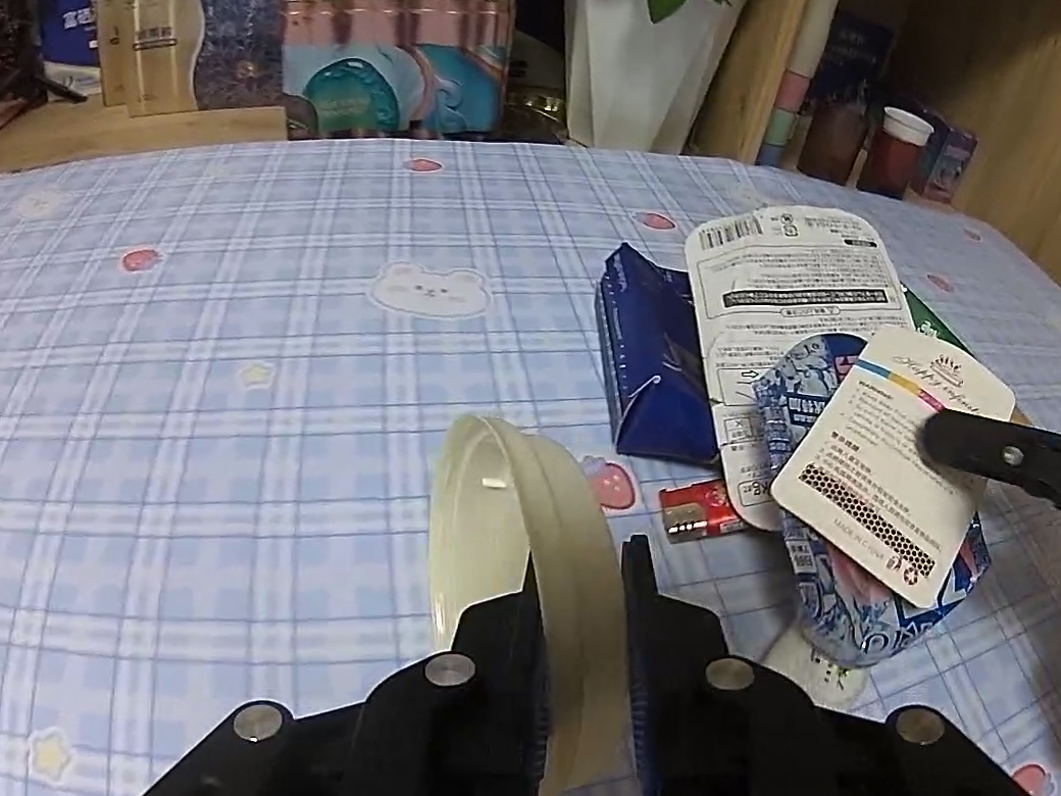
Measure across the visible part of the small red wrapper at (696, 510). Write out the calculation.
Actual size ≈ 2.8 cm
Endpoints: (661, 518), (731, 504)
Apparent size = sqrt((731 - 661)^2 + (518 - 504)^2) = 71 px
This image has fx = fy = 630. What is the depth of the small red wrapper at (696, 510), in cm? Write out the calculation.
Depth = focal length * actual size / apparent size = 630 * 2.8 / 71 = 24.8 cm
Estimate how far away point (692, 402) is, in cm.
25.5
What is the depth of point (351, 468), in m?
0.239
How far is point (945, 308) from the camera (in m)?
0.459
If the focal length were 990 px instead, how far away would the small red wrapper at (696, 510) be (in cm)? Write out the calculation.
Depth = focal length * actual size / apparent size = 990 * 2.8 / 71 = 39.0 cm
